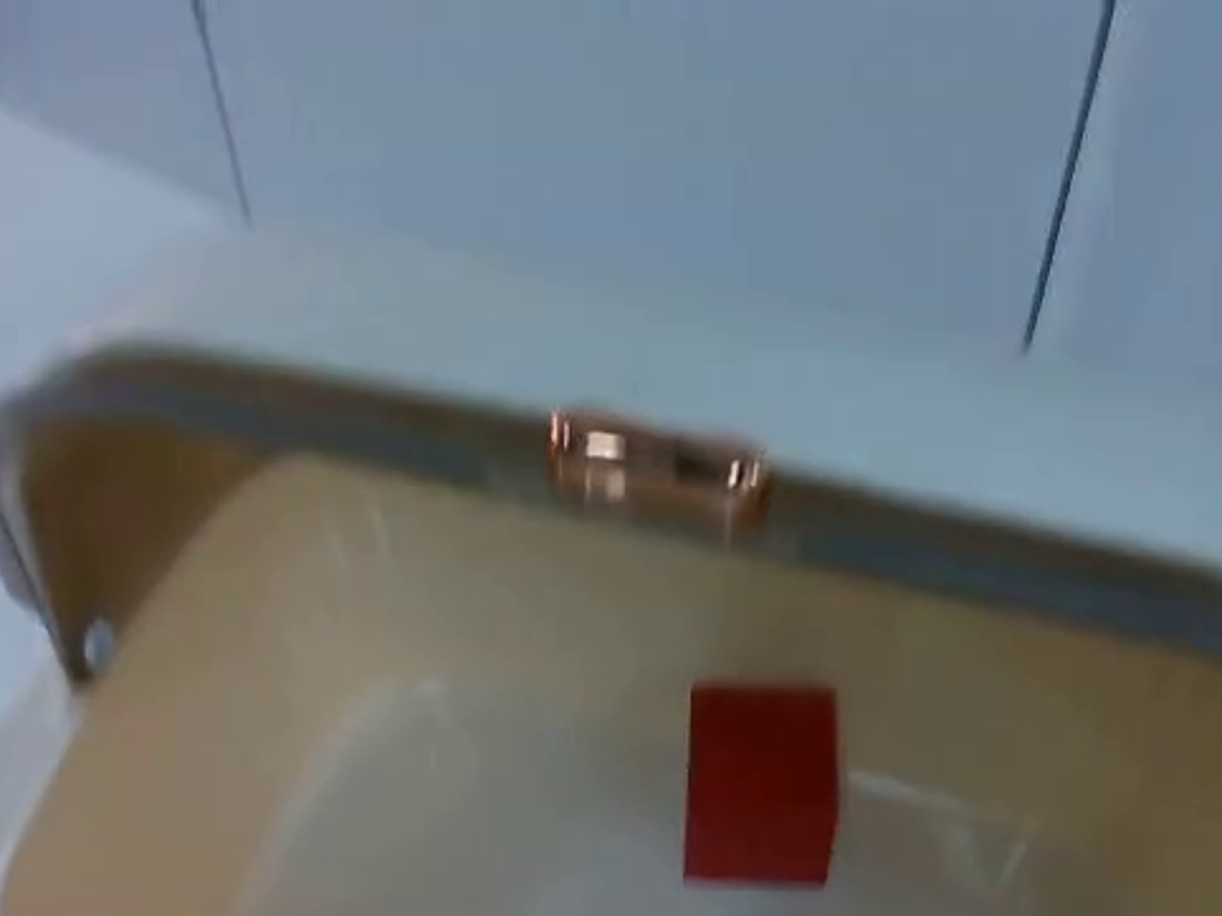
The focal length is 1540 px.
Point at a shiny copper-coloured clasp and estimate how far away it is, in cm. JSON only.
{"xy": [608, 461], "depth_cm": 30.4}
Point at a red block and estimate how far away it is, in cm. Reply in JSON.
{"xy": [765, 747], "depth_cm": 53.9}
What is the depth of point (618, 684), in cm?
57.5
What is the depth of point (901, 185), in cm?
53.7
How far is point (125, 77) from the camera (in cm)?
72.7
